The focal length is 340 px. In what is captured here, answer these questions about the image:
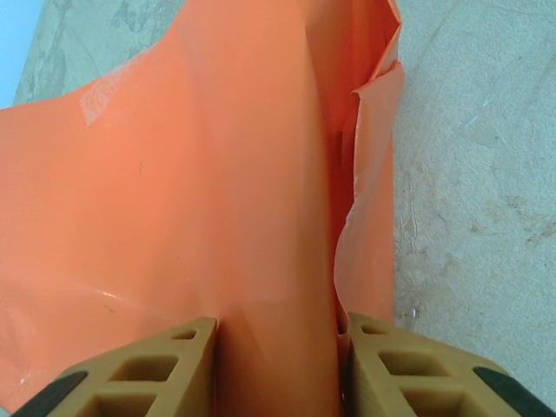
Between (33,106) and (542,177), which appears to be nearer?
(542,177)

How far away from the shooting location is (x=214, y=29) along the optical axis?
9.9cm

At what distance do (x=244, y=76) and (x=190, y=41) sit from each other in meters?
0.035

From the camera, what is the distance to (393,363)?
72 millimetres

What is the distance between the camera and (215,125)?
9.5 cm

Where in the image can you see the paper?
(369,191)

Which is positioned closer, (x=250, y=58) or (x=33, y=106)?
(x=250, y=58)

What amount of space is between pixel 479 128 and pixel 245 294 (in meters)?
0.110

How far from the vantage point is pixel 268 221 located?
0.079 metres

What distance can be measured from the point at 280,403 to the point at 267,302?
2.1 cm

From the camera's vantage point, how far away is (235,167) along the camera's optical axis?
0.086 meters

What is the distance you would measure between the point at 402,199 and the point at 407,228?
12 millimetres

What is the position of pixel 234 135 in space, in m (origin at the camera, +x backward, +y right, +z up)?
(-0.088, -0.010, 0.018)

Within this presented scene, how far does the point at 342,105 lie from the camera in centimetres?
9.0

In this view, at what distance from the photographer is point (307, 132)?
7.9 centimetres

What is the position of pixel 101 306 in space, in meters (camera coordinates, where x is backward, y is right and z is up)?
(-0.119, -0.061, -0.035)

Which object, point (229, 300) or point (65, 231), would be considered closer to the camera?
point (229, 300)

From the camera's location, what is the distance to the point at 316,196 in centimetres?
7.7
